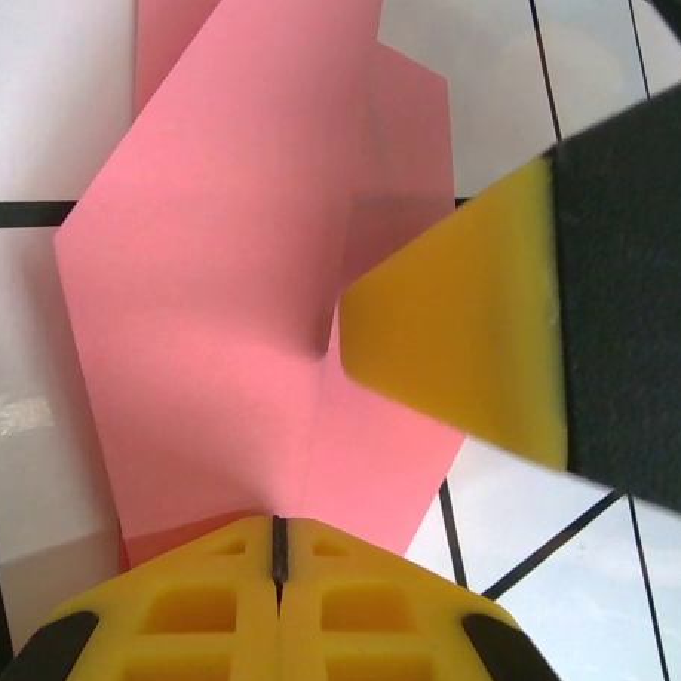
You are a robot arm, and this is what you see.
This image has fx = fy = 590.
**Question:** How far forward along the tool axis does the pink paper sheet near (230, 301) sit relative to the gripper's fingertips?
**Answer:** Approximately 2.1 centimeters.

